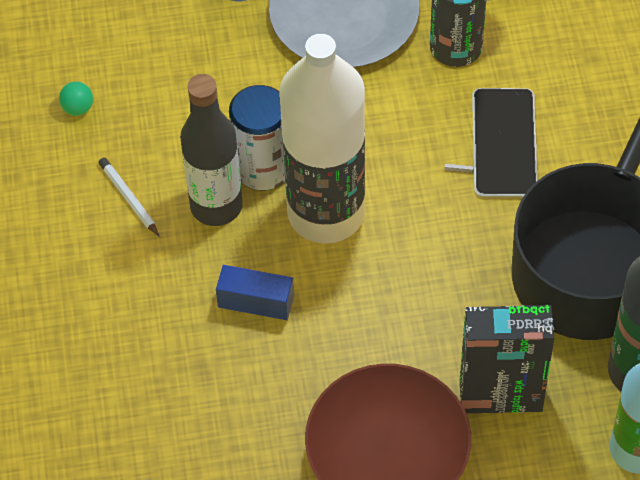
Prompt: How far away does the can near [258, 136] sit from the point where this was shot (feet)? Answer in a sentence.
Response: It's 7.3 feet away.

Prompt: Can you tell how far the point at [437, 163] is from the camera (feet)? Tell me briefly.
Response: Somewhere near 7.7 feet.

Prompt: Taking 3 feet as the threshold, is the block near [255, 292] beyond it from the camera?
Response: Yes.

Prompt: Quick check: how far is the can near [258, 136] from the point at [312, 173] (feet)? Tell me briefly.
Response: Best guess: 0.3 feet.

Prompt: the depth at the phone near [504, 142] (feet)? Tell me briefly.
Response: Looks like 7.7 feet.

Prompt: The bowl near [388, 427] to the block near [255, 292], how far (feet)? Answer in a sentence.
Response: It comes to 0.7 feet.

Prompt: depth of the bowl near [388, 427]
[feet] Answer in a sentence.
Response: It's 7.1 feet away.

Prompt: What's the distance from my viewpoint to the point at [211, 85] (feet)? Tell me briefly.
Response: 7.0 feet or so.

